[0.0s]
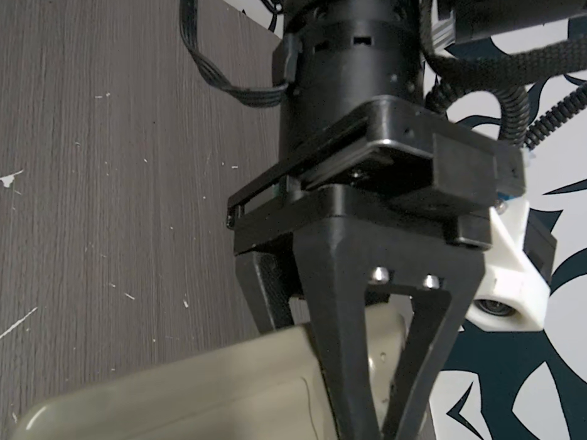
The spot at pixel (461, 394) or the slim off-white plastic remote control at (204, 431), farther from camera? the spot at pixel (461, 394)
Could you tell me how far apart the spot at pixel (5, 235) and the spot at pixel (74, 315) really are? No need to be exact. about 3 inches
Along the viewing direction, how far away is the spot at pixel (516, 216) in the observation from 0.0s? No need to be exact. about 8 inches
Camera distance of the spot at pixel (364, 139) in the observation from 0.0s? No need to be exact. about 5 inches
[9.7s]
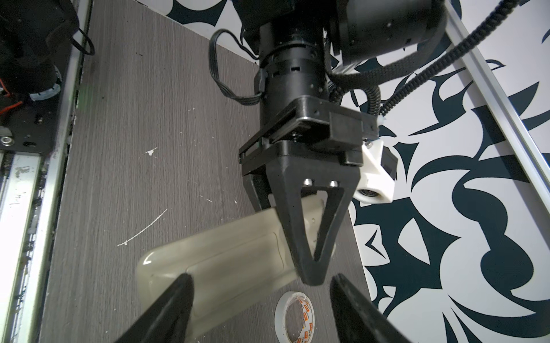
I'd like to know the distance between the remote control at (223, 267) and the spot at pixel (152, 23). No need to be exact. about 21 inches
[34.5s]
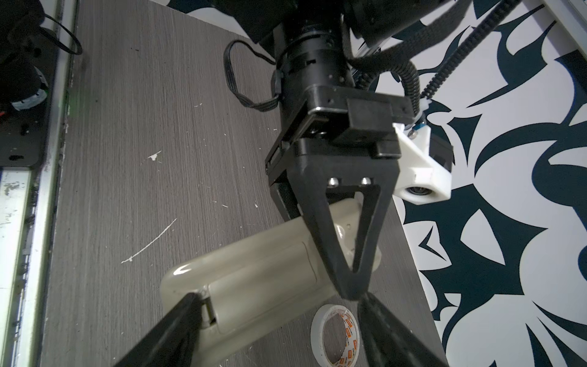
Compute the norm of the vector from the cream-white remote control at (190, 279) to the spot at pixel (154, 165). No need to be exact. about 11 inches
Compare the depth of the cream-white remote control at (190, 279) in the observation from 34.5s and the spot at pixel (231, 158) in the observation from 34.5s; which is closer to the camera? the cream-white remote control at (190, 279) in the observation from 34.5s
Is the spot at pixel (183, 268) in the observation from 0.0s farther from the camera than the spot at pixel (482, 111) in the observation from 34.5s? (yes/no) no
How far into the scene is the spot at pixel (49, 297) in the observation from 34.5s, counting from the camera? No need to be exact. about 9 inches
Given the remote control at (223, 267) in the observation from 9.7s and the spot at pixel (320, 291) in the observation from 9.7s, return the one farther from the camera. the spot at pixel (320, 291) in the observation from 9.7s
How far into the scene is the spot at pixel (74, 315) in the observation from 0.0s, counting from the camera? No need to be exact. about 13 inches
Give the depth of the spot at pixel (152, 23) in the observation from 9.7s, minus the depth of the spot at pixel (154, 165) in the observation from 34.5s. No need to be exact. 4 inches
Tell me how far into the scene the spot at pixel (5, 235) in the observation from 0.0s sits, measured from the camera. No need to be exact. about 12 inches
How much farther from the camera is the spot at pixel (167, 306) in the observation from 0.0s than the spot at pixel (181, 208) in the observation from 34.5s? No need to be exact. 3 inches
